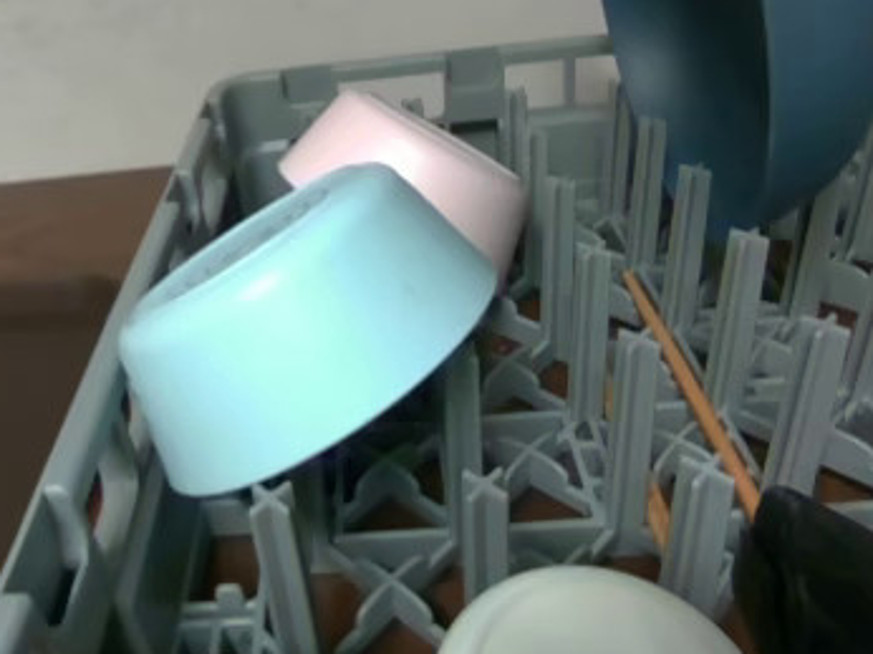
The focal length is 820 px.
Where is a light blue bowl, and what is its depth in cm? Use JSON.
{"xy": [293, 329], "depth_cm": 20.5}
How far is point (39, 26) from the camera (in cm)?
58.1
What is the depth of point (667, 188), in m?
0.382
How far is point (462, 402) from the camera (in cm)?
26.2
